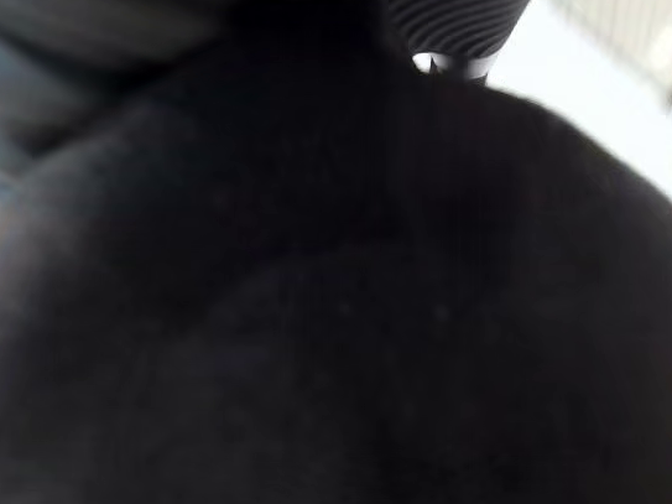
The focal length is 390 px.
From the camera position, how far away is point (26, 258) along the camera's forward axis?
0.075 metres

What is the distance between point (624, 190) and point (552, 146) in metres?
0.018

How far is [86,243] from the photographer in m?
0.075

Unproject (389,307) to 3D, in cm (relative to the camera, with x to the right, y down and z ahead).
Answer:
(1.0, 1.0, 7.0)

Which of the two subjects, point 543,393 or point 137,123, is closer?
point 543,393

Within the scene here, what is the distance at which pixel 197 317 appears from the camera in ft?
0.225

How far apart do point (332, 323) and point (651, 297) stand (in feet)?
0.197

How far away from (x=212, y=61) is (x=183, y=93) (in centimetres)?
1.1

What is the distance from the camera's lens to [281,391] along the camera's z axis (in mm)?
62

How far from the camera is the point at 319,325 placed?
0.068m

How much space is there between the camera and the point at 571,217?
0.272ft

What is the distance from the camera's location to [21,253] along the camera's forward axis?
0.247 feet

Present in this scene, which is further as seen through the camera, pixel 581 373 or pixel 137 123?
pixel 137 123

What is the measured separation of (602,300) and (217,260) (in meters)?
0.072

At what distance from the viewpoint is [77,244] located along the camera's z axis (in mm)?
75

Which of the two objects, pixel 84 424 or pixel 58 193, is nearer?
pixel 84 424

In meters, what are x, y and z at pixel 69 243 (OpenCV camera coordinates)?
(-0.052, -0.002, 0.075)

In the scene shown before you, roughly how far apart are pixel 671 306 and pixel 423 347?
0.048m

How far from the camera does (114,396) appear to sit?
0.061 m

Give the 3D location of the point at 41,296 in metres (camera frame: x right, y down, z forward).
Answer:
(-0.054, 0.008, 0.071)

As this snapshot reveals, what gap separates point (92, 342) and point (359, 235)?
51 mm
